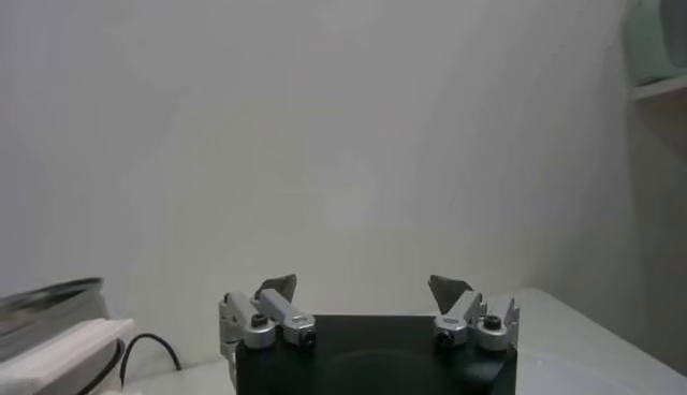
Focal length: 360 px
distance camera to the point at (103, 237): 0.606 metres
spatial distance the point at (464, 169) to the point at (48, 278): 0.729 metres
the point at (48, 278) depth estimate: 0.612 metres
